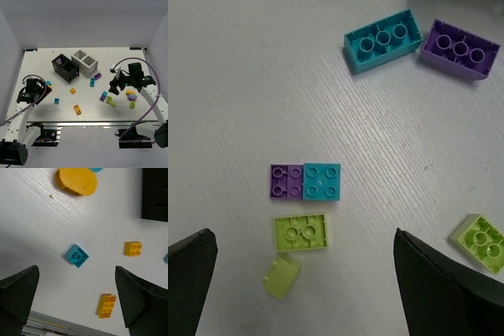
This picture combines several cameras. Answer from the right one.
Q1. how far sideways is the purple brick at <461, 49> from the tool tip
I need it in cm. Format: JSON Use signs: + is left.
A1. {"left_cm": -13.6}

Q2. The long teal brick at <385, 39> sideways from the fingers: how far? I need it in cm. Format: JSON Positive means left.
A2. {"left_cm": -6.7}

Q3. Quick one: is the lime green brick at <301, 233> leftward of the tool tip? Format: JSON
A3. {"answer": true}

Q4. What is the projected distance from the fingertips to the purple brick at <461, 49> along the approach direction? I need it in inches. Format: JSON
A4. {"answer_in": 8.5}

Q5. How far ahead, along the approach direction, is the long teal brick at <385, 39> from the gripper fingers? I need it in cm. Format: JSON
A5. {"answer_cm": 23.0}

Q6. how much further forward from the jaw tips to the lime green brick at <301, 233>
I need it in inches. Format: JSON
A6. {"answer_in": 3.6}

